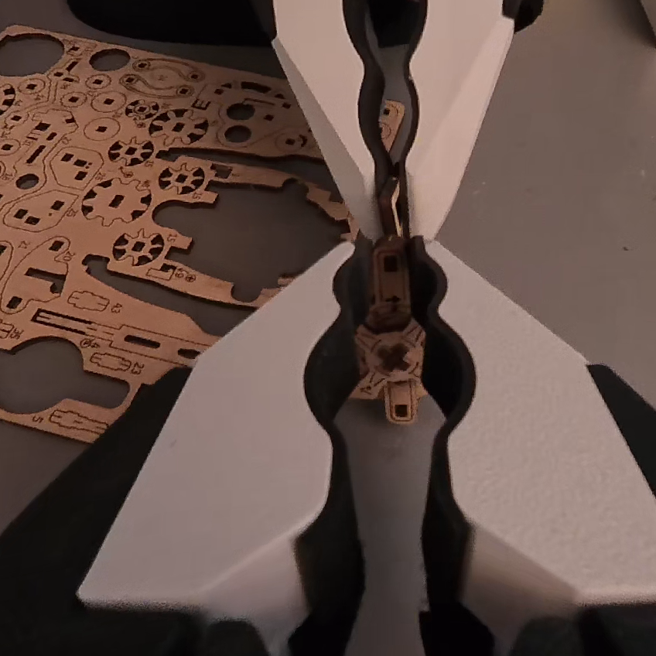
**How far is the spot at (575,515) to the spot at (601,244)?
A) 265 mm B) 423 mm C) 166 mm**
C)

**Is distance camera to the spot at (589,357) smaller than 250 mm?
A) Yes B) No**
A)

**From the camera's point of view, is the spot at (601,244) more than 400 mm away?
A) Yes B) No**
B)

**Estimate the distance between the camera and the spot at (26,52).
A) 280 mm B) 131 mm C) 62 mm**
A)

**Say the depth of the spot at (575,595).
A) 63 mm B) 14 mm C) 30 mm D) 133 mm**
A)

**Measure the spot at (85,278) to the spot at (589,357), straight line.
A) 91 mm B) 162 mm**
B)

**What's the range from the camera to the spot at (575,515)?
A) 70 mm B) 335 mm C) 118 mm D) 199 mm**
A)

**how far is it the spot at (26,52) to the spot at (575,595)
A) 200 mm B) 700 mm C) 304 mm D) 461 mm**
C)

